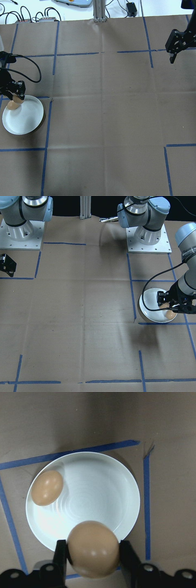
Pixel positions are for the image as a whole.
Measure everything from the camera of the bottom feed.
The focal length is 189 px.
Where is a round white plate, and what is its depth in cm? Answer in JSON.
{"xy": [102, 494], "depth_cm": 29.0}
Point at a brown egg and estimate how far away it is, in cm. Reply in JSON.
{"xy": [93, 549], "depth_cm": 13.3}
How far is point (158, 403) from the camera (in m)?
0.259
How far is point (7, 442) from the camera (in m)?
0.264
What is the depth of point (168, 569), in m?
0.350
